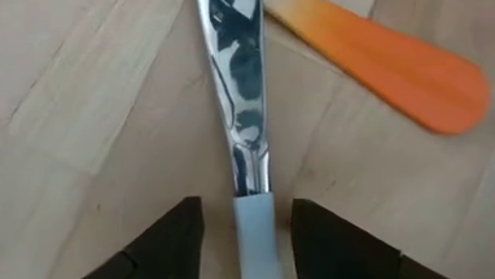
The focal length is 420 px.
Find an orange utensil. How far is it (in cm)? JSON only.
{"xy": [381, 57], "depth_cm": 9.3}
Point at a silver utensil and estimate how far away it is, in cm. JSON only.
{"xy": [231, 51], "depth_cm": 9.1}
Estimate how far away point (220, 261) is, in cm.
9.5
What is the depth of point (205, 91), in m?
0.094
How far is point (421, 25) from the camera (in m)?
0.094
